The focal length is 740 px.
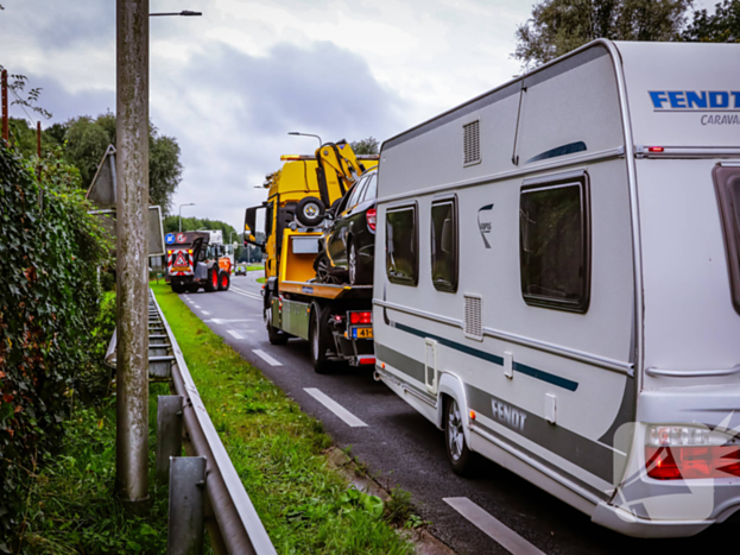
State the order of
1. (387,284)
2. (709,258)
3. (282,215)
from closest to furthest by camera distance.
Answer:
(709,258) < (387,284) < (282,215)

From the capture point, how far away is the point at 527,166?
4767 mm

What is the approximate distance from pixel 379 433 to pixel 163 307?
64.1ft

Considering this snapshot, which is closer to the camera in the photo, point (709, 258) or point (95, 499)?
point (709, 258)

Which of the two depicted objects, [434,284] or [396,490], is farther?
[434,284]

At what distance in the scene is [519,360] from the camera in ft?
15.8

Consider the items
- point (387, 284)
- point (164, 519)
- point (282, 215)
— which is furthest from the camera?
point (282, 215)

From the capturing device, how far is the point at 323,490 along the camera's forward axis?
5484 mm

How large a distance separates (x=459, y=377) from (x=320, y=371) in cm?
602

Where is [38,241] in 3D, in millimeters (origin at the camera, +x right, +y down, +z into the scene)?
(-2320, -250, 5212)

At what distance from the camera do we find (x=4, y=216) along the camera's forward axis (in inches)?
170

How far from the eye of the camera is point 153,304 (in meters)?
12.5

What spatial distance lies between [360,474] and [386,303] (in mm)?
2214

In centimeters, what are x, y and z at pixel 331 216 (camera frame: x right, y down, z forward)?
(-66, -106, 1292)

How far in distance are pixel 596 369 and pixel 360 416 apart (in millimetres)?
4988

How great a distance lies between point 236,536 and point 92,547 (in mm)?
1945

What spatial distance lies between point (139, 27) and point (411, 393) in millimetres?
4205

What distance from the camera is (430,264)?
6499 mm

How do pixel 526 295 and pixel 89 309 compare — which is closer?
pixel 526 295

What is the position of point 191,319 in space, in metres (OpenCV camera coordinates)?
(-5.11, 1.19, 21.26)

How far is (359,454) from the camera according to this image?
22.6 feet

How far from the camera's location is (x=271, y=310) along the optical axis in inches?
609

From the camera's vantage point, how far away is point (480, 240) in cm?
545
